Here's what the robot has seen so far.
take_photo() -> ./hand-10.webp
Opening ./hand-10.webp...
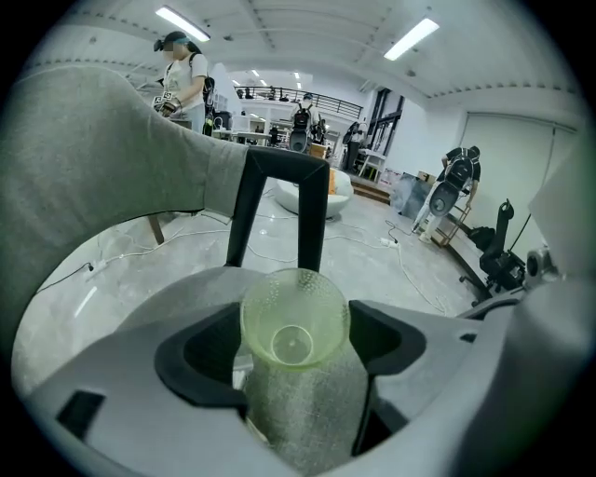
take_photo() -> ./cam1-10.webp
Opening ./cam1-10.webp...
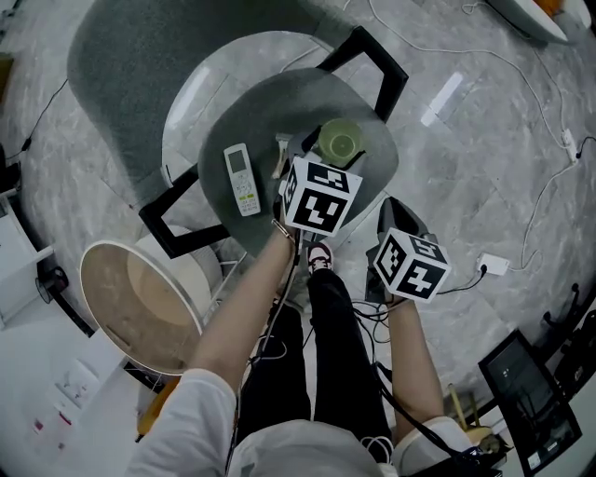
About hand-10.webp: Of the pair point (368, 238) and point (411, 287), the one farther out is point (368, 238).
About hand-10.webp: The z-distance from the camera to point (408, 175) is 2.44 m.
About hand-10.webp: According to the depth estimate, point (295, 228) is 1.22 m from the camera.
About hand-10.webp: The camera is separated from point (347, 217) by 1.68 m.
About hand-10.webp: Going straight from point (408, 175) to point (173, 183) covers 3.71 m.
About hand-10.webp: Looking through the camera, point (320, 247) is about 0.21 m away.
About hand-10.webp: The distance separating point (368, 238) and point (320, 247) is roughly 1.35 m.
